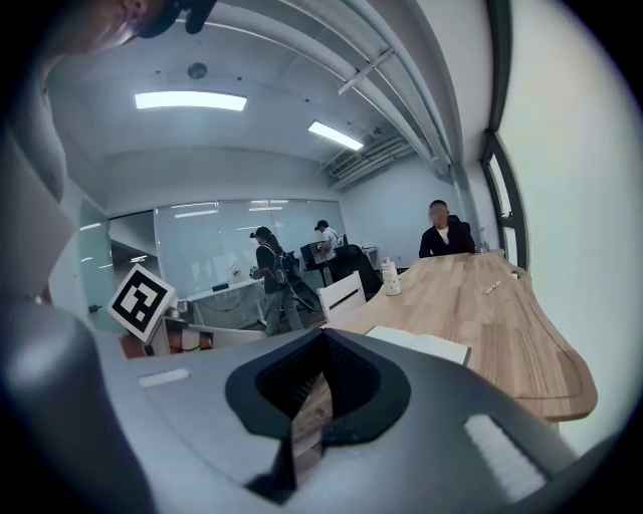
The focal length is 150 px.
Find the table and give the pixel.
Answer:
(512, 332)

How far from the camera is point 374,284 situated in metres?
1.437

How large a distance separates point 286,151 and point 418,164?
2.929 meters

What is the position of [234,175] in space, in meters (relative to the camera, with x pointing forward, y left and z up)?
(2.542, 1.772, 1.578)

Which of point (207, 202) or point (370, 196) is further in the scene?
point (370, 196)

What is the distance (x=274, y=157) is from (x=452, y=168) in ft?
11.970

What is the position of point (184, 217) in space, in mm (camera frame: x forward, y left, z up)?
(2008, 2391, 641)

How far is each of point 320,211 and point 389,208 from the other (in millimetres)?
1742

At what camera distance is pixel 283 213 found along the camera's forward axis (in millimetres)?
3249

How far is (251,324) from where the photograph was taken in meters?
2.469

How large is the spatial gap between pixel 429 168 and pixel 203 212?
400.1 cm

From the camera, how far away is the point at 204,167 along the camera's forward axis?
2169 mm

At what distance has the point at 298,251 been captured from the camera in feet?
11.123

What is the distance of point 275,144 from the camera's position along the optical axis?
263.9 cm

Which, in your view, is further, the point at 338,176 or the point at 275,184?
the point at 338,176

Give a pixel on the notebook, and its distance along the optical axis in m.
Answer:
[422, 344], 0.315 m

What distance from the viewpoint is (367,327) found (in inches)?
19.61

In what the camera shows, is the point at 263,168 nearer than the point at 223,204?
No

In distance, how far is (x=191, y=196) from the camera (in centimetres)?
205.6
